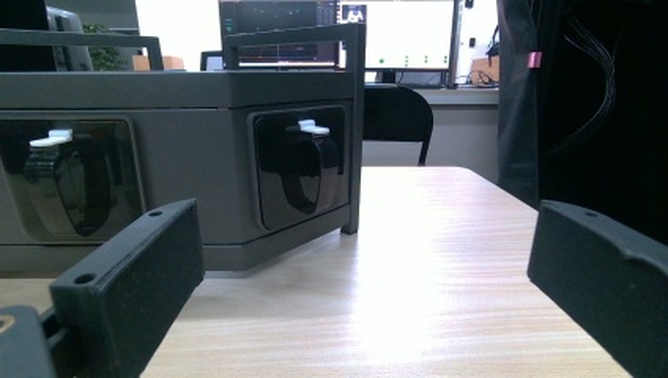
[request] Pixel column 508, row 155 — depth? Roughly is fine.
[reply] 129 cm
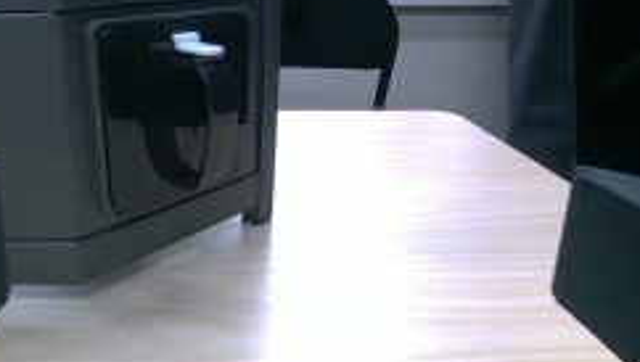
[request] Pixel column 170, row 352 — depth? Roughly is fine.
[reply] 20 cm
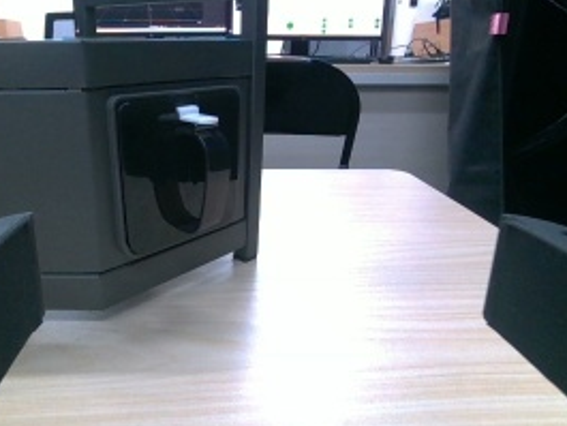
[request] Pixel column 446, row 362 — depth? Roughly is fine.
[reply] 22 cm
